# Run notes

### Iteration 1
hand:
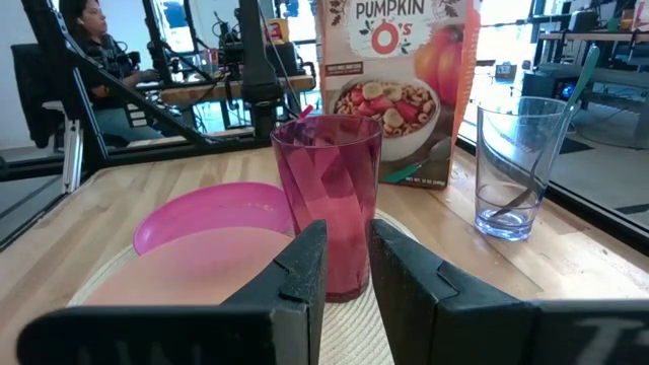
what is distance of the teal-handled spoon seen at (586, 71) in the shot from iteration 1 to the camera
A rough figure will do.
284 mm

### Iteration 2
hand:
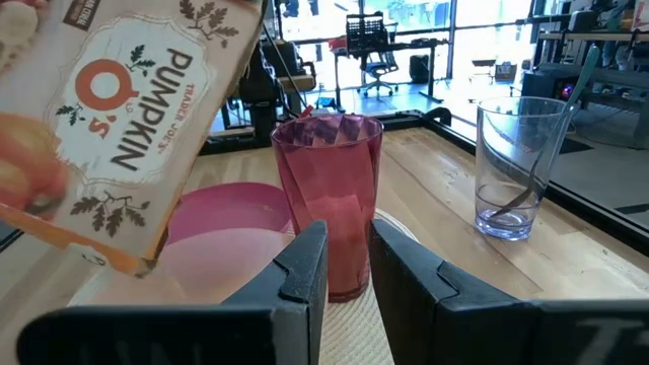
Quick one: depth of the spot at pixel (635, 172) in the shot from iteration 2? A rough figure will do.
2401 mm
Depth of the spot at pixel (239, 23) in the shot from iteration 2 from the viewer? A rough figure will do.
237 mm

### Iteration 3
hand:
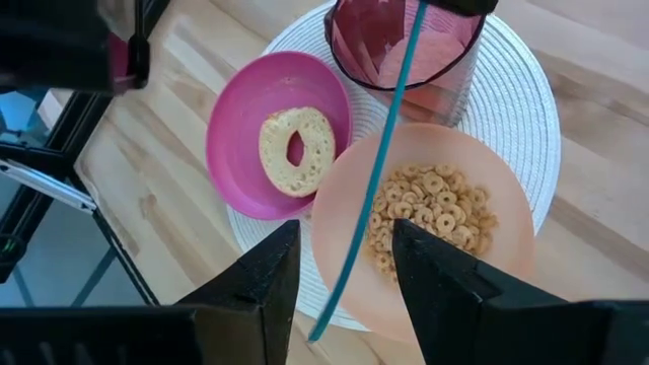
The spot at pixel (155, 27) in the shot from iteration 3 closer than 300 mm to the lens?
no
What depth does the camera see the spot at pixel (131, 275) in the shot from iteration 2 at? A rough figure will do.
214 mm
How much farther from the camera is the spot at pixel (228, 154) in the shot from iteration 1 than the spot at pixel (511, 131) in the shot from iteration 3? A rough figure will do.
414 mm
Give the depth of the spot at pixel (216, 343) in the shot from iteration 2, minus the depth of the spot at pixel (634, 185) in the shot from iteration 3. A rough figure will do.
-223 mm
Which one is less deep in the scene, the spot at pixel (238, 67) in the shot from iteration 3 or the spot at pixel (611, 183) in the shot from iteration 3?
the spot at pixel (611, 183) in the shot from iteration 3
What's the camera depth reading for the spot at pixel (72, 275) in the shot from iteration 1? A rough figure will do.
372 mm
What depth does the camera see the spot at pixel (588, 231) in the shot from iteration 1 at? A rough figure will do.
372 mm
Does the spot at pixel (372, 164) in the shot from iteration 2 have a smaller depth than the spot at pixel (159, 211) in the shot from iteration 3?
yes
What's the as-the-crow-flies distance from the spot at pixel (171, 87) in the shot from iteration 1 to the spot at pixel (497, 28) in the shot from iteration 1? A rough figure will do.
4050 mm
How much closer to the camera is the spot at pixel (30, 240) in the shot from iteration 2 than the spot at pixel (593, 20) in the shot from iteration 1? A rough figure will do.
2747 mm
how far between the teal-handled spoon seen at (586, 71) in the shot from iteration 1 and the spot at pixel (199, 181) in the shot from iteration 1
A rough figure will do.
555 mm
